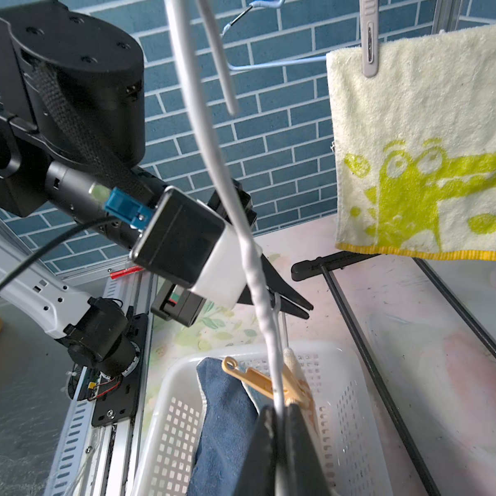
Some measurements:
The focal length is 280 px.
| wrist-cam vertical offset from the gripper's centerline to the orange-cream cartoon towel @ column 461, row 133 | 66 mm up |
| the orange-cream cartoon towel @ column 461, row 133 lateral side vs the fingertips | right |
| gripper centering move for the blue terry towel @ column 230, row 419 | 56 mm left / 233 mm down |
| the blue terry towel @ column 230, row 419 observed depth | 344 mm |
